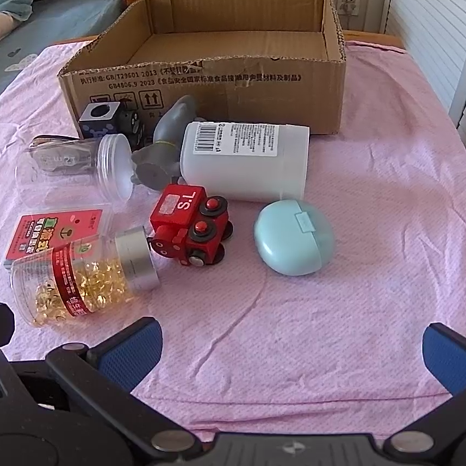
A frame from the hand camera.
Is the white bottle at [239, 160] nearer the camera than the cardboard box, or is it the reverse? the white bottle
how wide would u say the white bottle at [239, 160] is 0.053m
Find the distance between the pink cloth at [263, 351] and the red toy train at [191, 223]. 0.093m
Report the longest visible dimension of the white bottle at [239, 160]. 0.081m
